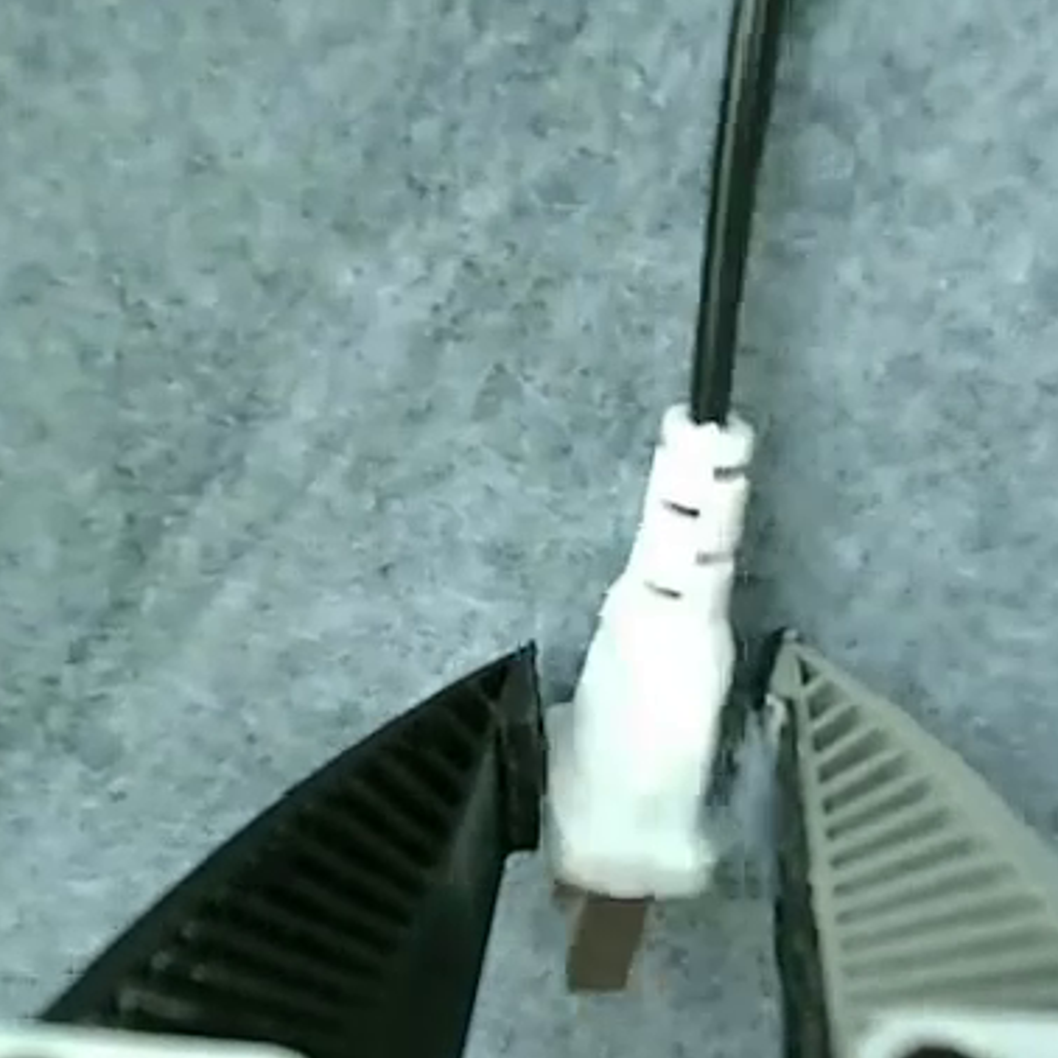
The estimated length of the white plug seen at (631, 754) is 45 mm.
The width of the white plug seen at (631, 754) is 13 mm.
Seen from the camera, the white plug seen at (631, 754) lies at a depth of 113 mm.
